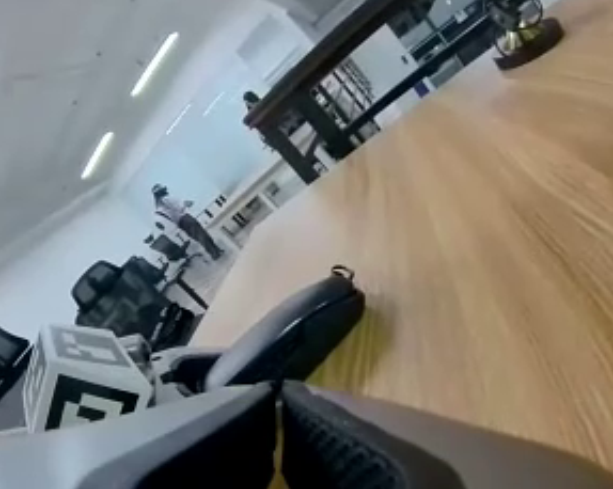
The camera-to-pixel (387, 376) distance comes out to 8.7 inches.
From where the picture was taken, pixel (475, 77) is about 20.9 inches away.
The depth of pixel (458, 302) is 8.9 inches.
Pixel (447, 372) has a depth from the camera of 7.5 inches.
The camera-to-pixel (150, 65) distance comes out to 151.9 inches.
